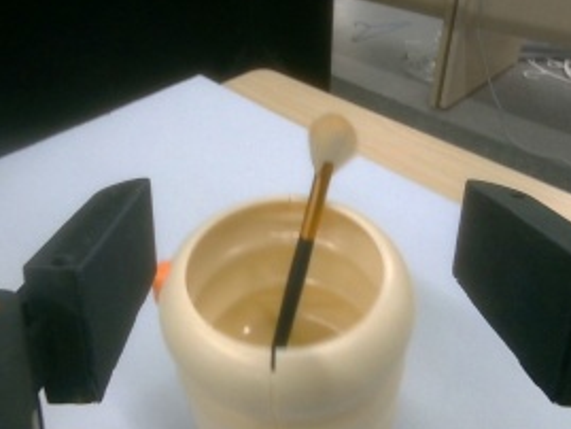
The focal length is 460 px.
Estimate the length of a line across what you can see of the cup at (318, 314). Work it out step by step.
True size ≈ 9.5 cm
Edges: (160, 314), (412, 314)
Apparent size = 412 - 160 = 252 px
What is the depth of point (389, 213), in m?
0.345
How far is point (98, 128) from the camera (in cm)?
46.4
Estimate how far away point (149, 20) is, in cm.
51.1
